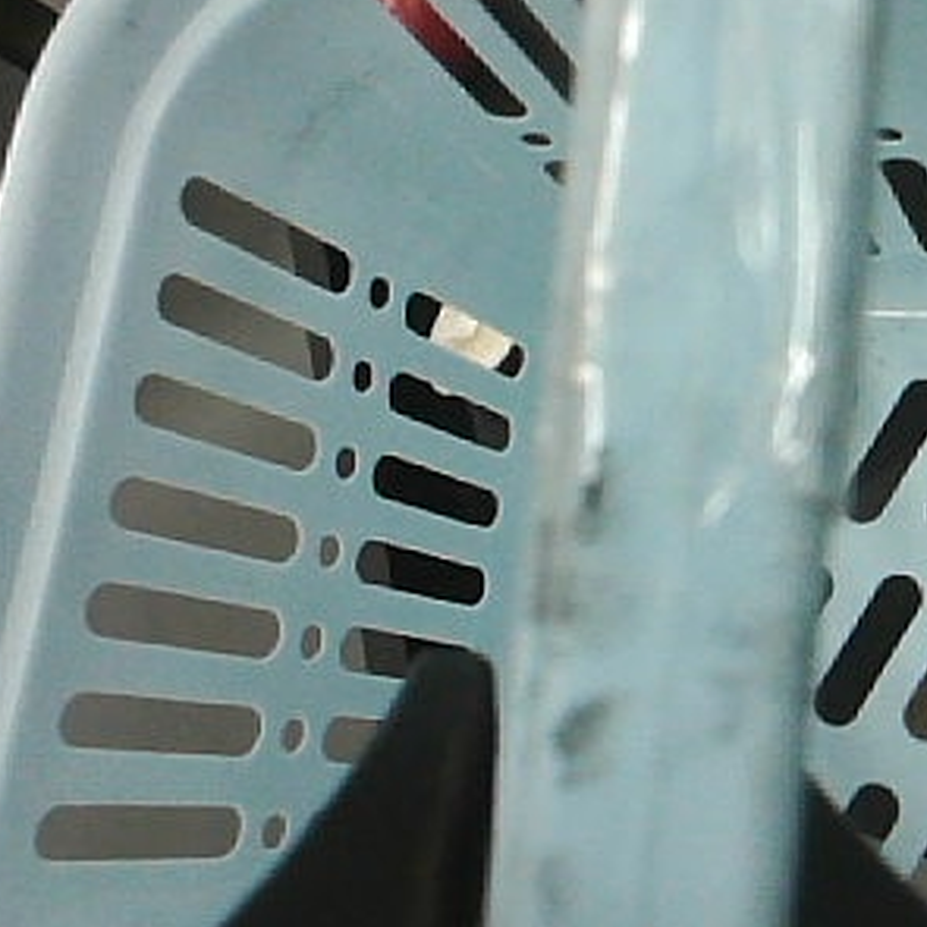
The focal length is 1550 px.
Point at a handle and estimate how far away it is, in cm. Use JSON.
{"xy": [699, 306], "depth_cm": 7.7}
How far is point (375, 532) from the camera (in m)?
0.311
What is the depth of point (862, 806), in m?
0.321
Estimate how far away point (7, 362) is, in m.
0.232
